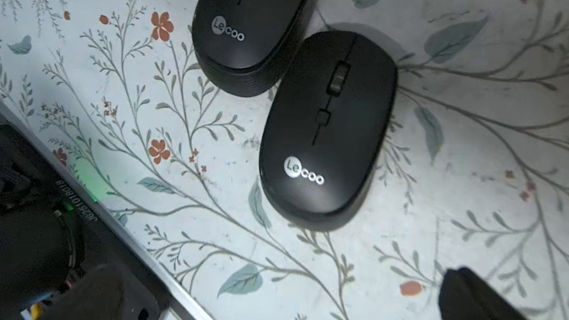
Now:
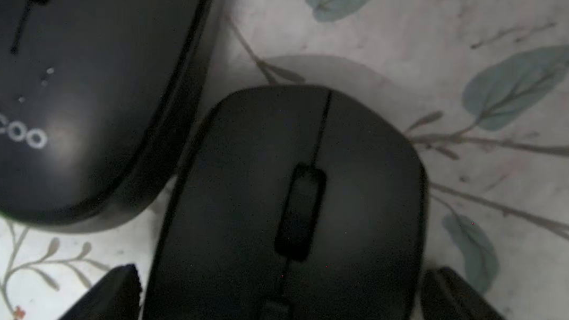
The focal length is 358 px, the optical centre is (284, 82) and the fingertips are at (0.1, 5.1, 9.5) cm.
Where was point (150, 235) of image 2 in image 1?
[267, 110]
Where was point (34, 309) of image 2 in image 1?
[203, 150]
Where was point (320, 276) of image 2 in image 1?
[343, 106]
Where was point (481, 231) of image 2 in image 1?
[434, 117]
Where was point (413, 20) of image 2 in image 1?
[401, 8]
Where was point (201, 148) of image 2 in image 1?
[299, 52]
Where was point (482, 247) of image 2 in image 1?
[435, 126]
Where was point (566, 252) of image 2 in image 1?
[481, 131]
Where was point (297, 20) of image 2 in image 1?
[347, 7]
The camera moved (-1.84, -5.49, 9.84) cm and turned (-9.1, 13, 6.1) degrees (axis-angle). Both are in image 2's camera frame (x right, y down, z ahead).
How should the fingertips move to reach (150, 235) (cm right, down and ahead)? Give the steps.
Match in image 1: (267, 110)
Lens distortion: small
Without the rotation = (267, 110) rotated by (9.1, -13, -6.1) degrees = (183, 59)
Shift in y = 59 - 235 = -176 px
Pixels from centre = 59 - 82 = -23 px
Depth = (focal length * move down - pixels from centre * move ahead) / shift = (358 * (-5.49) - (-23) * 9.84) / (-176) = (-1965.42 - (-226.32)) / (-176) = -1739.1 / (-176) = 9.9 cm
Right of the camera: about -3.7 cm
Down from the camera: about 4.0 cm
Offset = (right, down, depth) - fingertips = (-3.7, 4.0, 9.9) - (0.1, 5.1, 9.5) = (-3.8, -1.1, 0.4) cm
Between the fingers? maybe
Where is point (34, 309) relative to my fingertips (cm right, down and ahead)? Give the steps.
Match in image 1: (203, 150)
Lens distortion: small
Without the rotation = (203, 150) rotated by (9.1, -13, -6.1) degrees = (119, 108)
Shift in y = 108 - 309 = -201 px
Pixels from centre = 108 - 82 = 26 px
Depth = (focal length * move down - pixels from centre * move ahead) / shift = (358 * (-5.49) - 26 * 9.84) / (-201) = (-1965.42 - 255.84) / (-201) = -2221.26 / (-201) = 11.1 cm
Right of the camera: about -7.8 cm
Down from the camera: about 6.6 cm
Offset = (right, down, depth) - fingertips = (-7.8, 6.6, 11.1) - (0.1, 5.1, 9.5) = (-7.9, 1.5, 1.6) cm
Between the fingers? no
